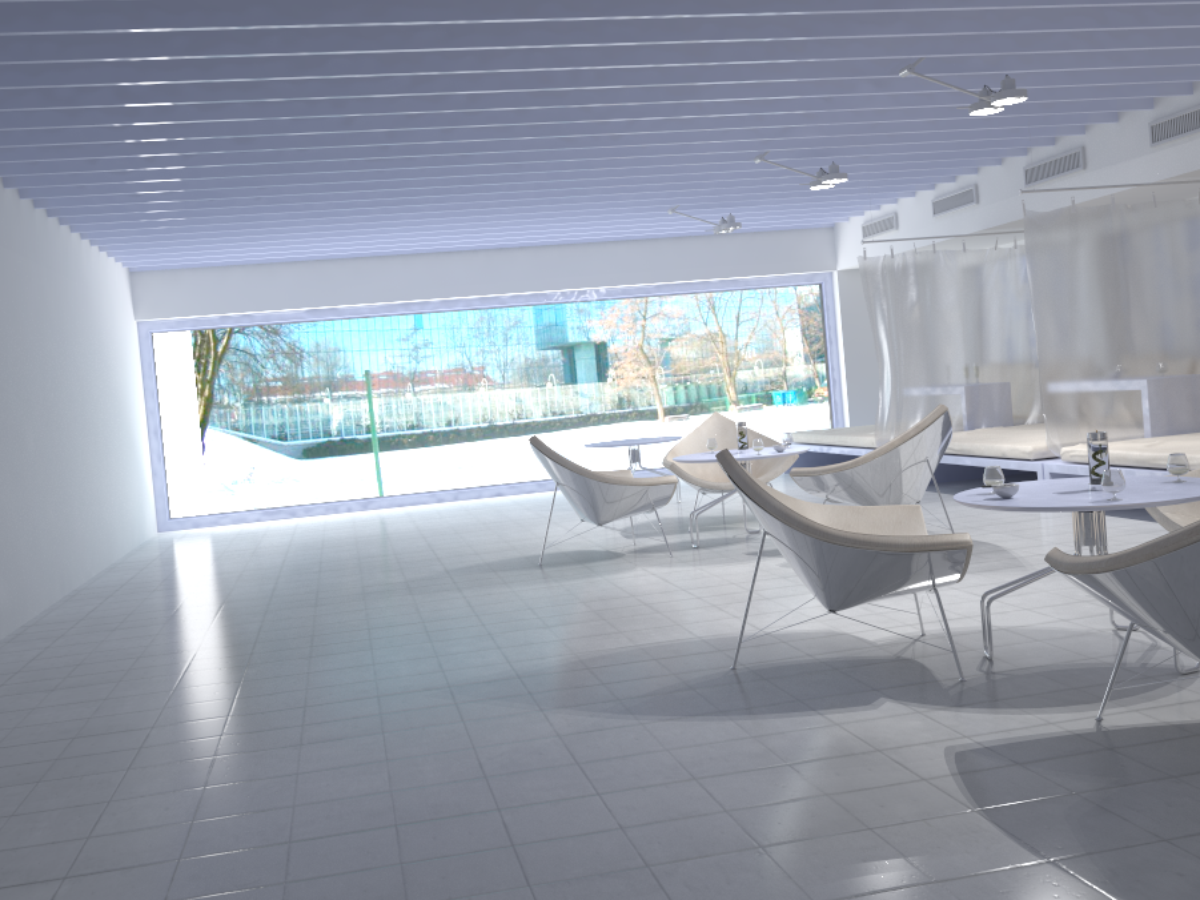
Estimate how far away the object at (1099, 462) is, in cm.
382.2
